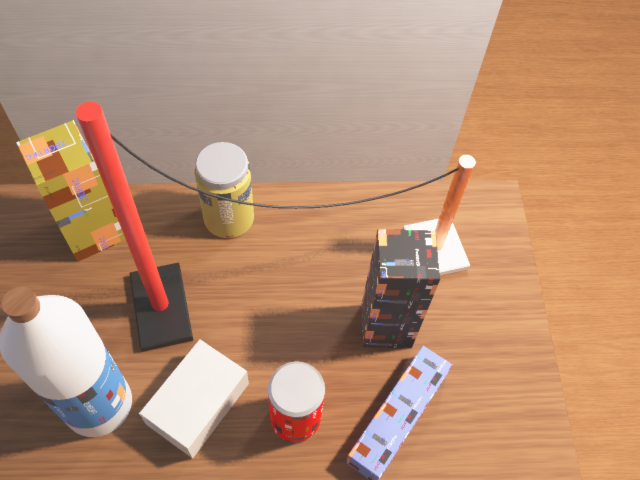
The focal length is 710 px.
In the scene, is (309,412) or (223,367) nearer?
(309,412)

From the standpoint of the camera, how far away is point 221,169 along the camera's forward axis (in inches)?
36.84

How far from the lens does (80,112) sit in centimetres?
62.5

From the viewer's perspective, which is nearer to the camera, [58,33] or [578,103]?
[58,33]

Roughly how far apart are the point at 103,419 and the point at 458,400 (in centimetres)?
45.4

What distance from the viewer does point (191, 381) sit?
884 mm

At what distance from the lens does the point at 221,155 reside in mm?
947

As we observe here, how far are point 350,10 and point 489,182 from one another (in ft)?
1.289

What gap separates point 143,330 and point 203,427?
17.3 cm

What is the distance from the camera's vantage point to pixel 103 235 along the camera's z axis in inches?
39.39

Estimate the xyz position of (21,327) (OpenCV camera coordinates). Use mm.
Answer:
(-280, 82, 661)

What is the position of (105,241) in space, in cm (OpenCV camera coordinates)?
(-30.8, 0.2, 101.4)

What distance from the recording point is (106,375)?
0.796 meters

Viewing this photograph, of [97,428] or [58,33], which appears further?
[58,33]

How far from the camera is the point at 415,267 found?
797 mm

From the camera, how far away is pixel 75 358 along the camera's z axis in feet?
2.312

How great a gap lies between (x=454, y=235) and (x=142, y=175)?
85.5 centimetres
